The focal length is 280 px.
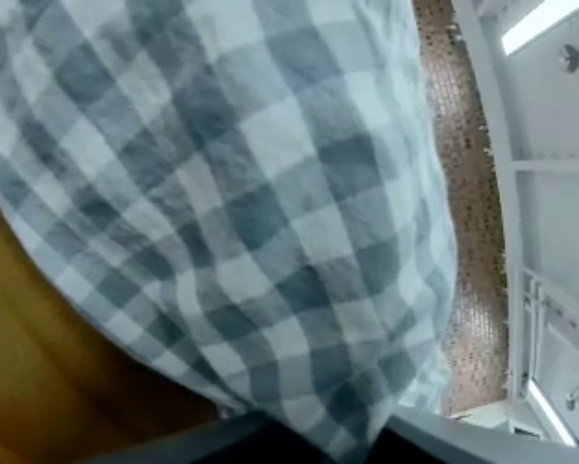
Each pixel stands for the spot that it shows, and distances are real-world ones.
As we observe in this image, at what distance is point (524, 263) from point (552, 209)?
0.828 m

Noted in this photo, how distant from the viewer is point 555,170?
188.9 cm

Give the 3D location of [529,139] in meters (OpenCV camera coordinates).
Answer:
(2.479, -1.081, 2.291)

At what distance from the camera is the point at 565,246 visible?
2053mm

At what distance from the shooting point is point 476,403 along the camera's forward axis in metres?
3.412

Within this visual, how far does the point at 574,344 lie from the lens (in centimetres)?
192.6

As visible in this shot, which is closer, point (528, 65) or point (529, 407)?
point (528, 65)

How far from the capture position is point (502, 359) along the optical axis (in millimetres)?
3138

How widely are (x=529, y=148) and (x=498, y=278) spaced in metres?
1.596

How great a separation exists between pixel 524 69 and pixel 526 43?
0.766m

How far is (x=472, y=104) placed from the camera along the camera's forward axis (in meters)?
2.439

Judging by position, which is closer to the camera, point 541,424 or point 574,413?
point 574,413

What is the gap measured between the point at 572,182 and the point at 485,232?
1104 mm

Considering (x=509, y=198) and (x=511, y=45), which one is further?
(x=509, y=198)

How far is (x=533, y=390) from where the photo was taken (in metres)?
2.581

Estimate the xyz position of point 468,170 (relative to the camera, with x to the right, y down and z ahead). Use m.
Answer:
(1.876, -0.705, 2.610)

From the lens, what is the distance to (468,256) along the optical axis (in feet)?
9.300
